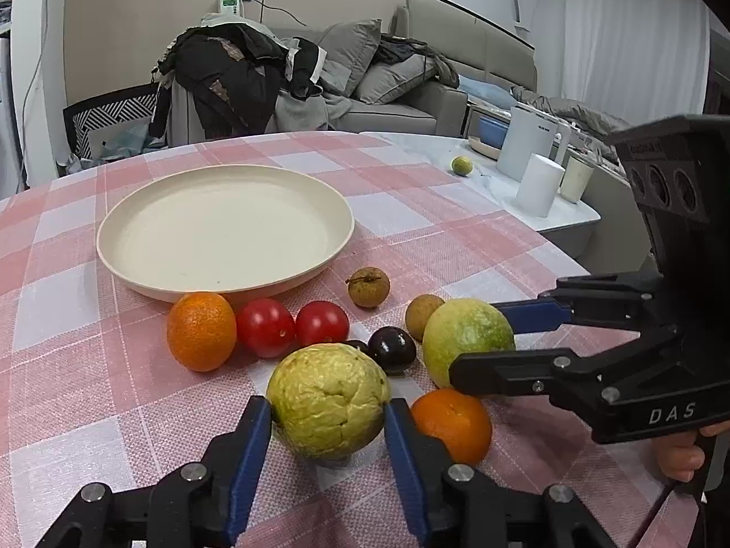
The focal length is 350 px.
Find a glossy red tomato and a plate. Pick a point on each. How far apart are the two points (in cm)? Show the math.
Glossy red tomato: pixel (266, 327), depth ≈ 17.8 cm
Plate: pixel (238, 231), depth ≈ 28.5 cm
Difference across the image ≈ 9.1 cm
Depth difference = 28.5 - 17.8 = 10.7 cm
Total distance = √(difference across the image² + depth difference²) = √(9.1² + 10.7²) = 14.0 cm
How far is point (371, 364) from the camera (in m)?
0.127
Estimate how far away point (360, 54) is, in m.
1.330
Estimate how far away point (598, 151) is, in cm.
101.2
